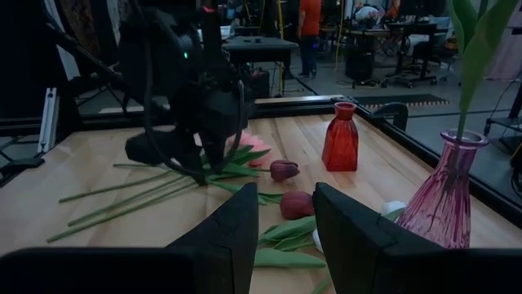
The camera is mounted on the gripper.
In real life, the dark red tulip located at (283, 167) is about 0.045 m long.
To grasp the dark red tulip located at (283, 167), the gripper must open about 0.031 m.
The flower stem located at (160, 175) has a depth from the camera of 0.450 m.
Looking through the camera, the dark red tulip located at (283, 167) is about 0.415 m away.
